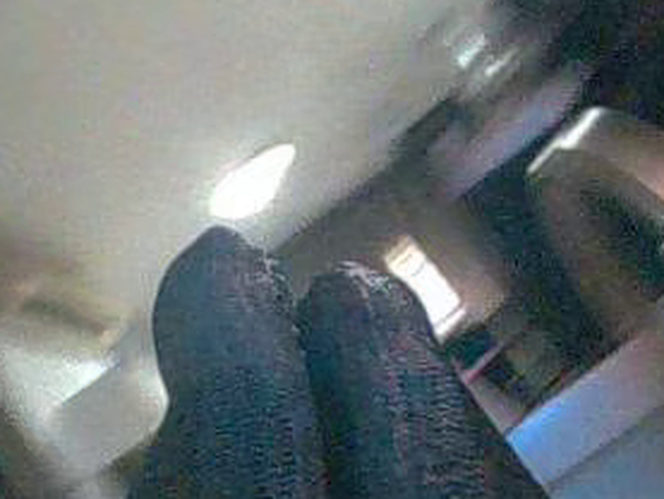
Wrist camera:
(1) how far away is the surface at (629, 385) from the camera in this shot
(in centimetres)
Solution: 53.3 centimetres.
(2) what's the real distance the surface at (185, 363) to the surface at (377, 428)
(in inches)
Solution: 0.6 inches.
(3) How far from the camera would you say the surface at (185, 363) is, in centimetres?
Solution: 7.6 centimetres.
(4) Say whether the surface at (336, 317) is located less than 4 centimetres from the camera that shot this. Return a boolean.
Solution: False
